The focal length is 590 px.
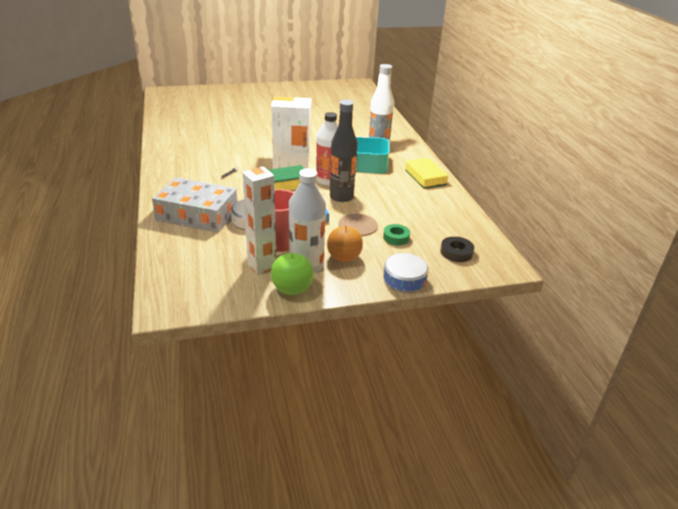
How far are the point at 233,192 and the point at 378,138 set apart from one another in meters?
0.461

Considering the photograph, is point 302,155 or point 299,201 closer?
point 299,201

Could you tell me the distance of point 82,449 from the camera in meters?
1.645

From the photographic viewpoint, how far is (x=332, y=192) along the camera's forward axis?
136.9 centimetres

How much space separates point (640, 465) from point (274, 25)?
174.6 cm

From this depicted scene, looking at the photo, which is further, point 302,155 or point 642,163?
point 302,155

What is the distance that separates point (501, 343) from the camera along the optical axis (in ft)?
6.256

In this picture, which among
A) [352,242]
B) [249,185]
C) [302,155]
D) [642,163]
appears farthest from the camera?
[302,155]

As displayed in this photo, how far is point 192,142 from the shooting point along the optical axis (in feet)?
5.264

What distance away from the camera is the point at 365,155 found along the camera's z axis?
147.0cm

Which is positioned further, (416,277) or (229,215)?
(229,215)

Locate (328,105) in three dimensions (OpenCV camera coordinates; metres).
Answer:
(-0.034, -0.475, 1.869)

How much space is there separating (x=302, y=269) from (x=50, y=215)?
2005 mm

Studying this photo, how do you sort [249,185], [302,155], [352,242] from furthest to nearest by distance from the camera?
[302,155], [352,242], [249,185]

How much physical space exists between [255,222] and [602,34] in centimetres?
88.4

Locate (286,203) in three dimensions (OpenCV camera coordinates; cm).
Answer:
(-10.9, -10.5, 120.3)

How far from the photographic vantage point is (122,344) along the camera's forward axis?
6.512 ft

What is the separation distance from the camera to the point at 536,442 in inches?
68.17

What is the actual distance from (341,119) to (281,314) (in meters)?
0.476

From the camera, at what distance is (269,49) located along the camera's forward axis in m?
1.960

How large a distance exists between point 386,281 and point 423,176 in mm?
418

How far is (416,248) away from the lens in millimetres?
1227

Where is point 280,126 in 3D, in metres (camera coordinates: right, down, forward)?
(-0.143, -0.311, 1.427)
